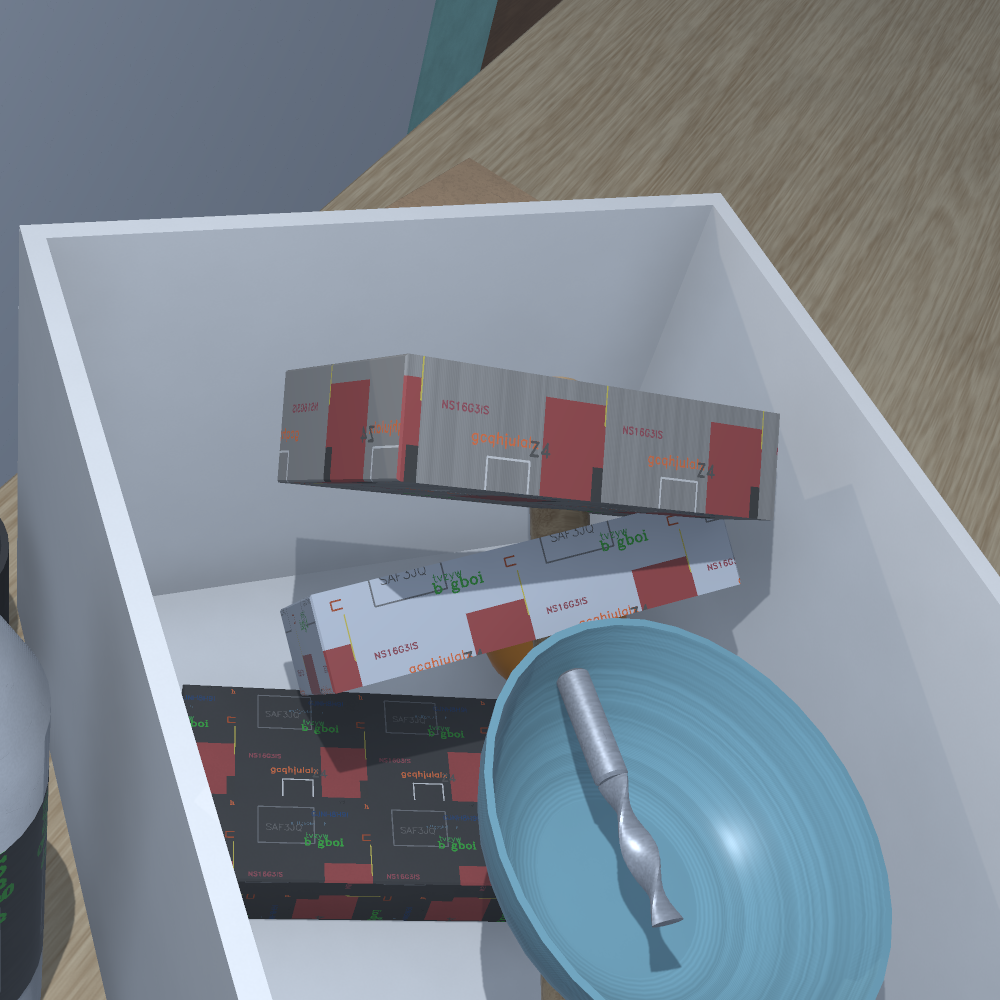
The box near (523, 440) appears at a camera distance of 52.5 centimeters.
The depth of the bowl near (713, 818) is 59.2 centimeters.
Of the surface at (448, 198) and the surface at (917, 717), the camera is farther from the surface at (448, 198).
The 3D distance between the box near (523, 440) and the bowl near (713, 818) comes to 17.4 centimeters.
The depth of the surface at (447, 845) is 63.6 centimeters.
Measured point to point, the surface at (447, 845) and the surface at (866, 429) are 24.0 centimeters apart.
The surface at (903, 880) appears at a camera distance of 60.6 centimeters.
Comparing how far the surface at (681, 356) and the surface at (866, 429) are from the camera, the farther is the surface at (681, 356).
